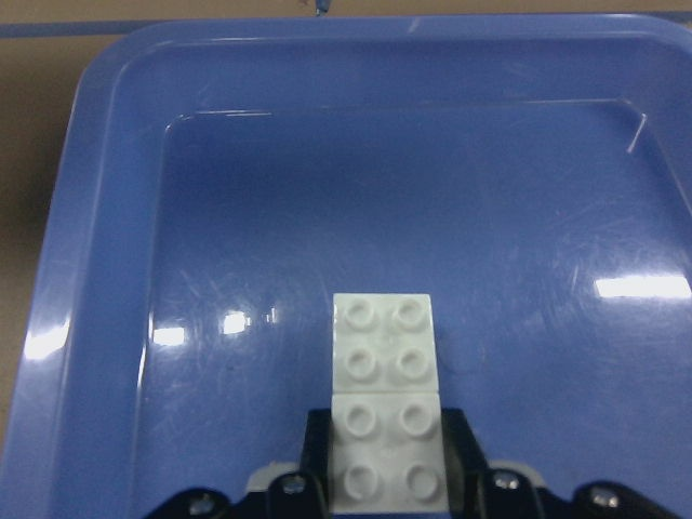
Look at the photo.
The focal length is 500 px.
How far is the spot located at (x=384, y=357) from the tray located at (x=76, y=216) in centimetres? Just the number.

10.6

Does the tray located at (x=76, y=216) or the point at (x=514, y=145) sit farther from the camera?

point at (x=514, y=145)

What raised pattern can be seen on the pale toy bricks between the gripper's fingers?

They have rows of round studs with a ring-like look.

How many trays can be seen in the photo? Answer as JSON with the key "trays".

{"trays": 1}

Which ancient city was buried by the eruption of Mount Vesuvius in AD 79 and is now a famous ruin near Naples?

Pompeii

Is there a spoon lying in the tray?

No, there is no spoon.

The point at (x=467, y=196): more than 9 cm from the lens or not?

yes

From where this photo was taken, how far away is the spot located at (x=384, y=357) in centimetres? Just the number.

15.5

